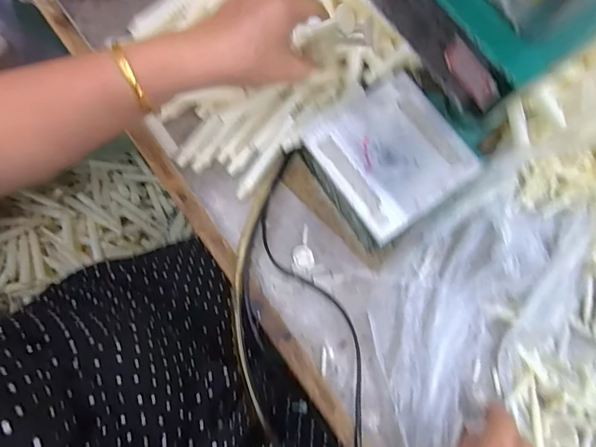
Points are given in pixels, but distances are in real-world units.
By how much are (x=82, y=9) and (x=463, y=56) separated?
0.463 meters

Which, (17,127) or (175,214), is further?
(175,214)

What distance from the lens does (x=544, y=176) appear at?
404 millimetres

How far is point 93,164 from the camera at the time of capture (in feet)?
2.682

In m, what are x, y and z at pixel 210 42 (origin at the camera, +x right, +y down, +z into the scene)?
(-0.063, -0.130, 0.306)

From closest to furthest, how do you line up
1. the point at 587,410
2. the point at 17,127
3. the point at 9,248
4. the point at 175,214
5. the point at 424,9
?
the point at 424,9 → the point at 17,127 → the point at 587,410 → the point at 9,248 → the point at 175,214

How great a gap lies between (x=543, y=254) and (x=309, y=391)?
0.810 feet

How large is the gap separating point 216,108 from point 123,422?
0.945 feet

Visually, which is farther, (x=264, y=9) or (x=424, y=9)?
(x=264, y=9)

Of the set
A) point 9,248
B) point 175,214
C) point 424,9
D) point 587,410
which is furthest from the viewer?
point 175,214

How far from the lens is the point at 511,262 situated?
0.366 m

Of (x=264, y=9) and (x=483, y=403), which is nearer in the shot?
(x=264, y=9)

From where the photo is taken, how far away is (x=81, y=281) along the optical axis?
0.469 m

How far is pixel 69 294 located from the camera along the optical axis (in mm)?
444

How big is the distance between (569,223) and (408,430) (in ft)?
0.792

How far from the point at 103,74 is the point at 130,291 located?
0.239 metres

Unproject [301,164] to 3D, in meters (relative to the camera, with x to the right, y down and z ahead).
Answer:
(0.004, -0.059, 0.425)

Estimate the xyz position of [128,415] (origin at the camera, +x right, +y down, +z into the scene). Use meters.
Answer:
(-0.114, 0.129, 0.285)

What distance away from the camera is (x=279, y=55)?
1.067ft

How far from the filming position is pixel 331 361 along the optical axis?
0.393 metres

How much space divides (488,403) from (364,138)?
0.854 ft

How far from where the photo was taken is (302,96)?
0.426 metres

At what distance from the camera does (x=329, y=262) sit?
1.345 feet
